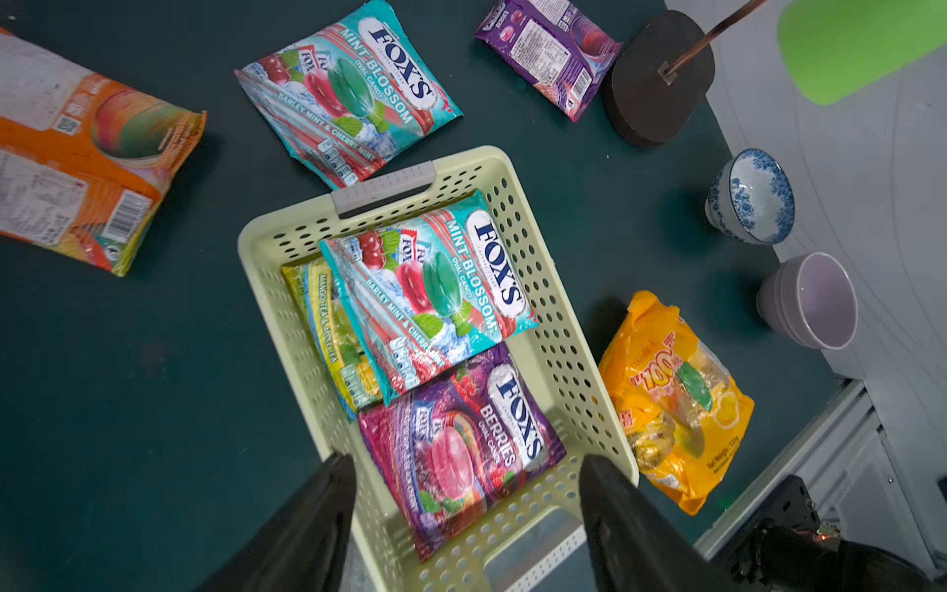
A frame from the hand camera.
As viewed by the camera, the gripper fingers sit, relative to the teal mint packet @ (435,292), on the right.
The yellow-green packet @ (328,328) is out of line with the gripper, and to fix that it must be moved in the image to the right.
